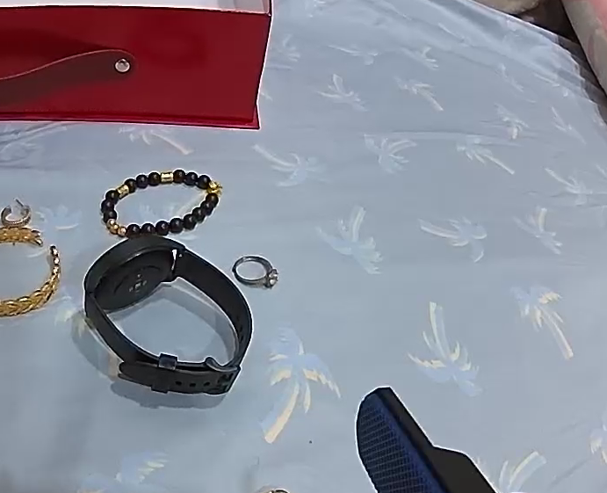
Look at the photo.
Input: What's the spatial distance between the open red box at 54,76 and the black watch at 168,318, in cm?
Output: 18.1 centimetres.
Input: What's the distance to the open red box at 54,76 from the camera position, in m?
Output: 0.314 metres.
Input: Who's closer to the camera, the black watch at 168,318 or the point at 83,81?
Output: The black watch at 168,318.
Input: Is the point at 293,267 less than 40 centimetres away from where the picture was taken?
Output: Yes.
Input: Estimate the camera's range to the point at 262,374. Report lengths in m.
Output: 0.252 metres.
